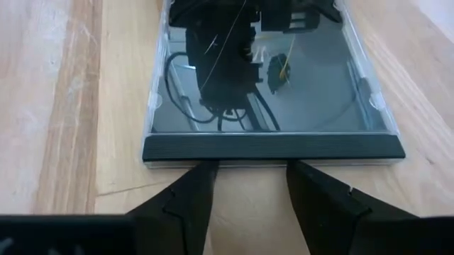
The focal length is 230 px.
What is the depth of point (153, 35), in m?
0.154
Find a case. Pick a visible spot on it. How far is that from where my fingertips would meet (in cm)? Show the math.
Where the fingertips would meet: at (250, 168), depth: about 10.9 cm
Case: at (265, 95), depth: about 12.9 cm
Ahead = object depth - fingertip depth = 12.9 - 10.9 = 2.0 cm
Right of the fingertips: about 1.0 cm
Down from the fingertips: about -3.7 cm
Total distance = sqrt(ahead^2 + right^2 + down^2) = sqrt(2.0^2 + 1.0^2 + (-3.7)^2) = 4.3 cm
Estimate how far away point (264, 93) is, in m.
0.130
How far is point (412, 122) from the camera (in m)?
0.126
